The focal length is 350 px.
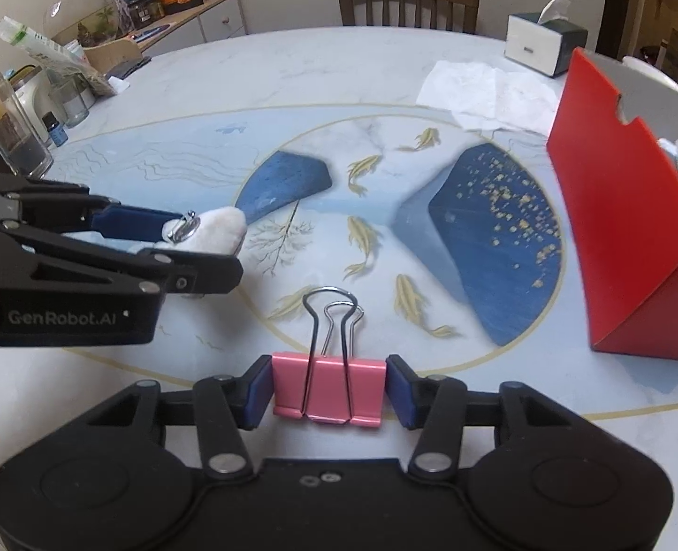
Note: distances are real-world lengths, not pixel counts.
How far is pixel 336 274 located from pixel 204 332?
8.7cm

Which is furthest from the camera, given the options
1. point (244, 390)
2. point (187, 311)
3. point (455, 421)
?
point (187, 311)

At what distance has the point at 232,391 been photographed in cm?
9.8

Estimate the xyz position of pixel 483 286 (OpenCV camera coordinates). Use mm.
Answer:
(88, 6, 200)

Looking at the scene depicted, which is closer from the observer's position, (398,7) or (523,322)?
(523,322)

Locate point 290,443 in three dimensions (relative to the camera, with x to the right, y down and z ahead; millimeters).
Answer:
(-24, 84, 159)

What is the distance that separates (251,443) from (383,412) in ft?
0.227

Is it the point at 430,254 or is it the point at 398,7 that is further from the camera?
the point at 398,7

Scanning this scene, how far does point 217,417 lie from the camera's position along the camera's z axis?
7.2cm

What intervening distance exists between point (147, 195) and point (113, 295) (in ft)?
0.776

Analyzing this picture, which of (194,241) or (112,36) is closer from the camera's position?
(194,241)

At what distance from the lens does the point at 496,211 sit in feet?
0.763

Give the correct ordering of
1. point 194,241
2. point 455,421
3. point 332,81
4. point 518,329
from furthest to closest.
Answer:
point 332,81
point 518,329
point 194,241
point 455,421

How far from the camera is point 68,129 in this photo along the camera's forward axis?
1.404 ft

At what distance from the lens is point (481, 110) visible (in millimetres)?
307

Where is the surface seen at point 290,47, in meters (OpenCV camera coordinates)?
(-0.072, -0.351, 0.452)

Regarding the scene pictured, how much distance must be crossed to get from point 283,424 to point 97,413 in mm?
113

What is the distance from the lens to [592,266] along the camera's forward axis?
182mm

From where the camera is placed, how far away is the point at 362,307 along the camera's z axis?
199 mm

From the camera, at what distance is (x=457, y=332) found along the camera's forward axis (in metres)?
0.185

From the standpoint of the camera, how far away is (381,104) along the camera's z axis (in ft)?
1.065

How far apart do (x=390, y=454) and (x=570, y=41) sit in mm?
550

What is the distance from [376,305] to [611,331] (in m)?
0.139
